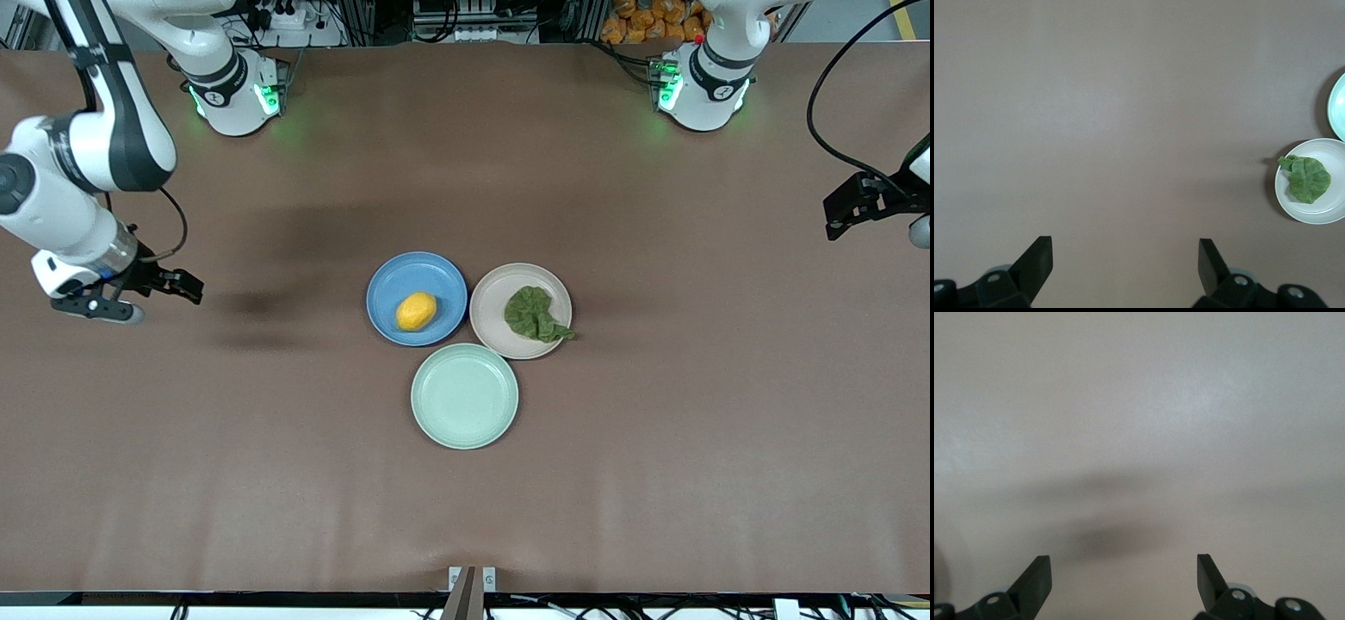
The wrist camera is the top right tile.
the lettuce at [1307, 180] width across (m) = 0.081
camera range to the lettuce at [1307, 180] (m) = 0.555
